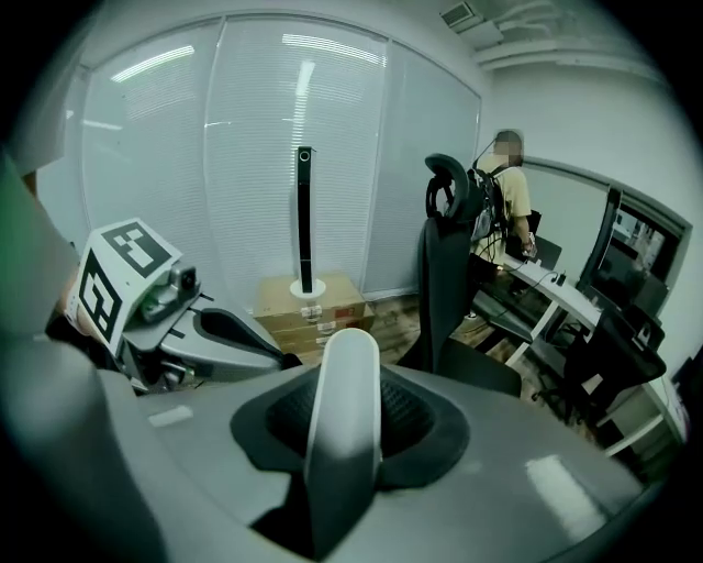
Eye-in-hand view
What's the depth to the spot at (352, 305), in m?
around 1.034 m
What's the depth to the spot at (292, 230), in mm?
around 1126 mm
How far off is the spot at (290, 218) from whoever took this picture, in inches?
around 42.4 in
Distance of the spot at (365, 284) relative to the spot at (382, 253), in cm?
around 34.2 cm
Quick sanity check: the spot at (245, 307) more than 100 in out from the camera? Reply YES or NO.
NO
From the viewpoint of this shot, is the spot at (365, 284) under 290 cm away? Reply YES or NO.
YES
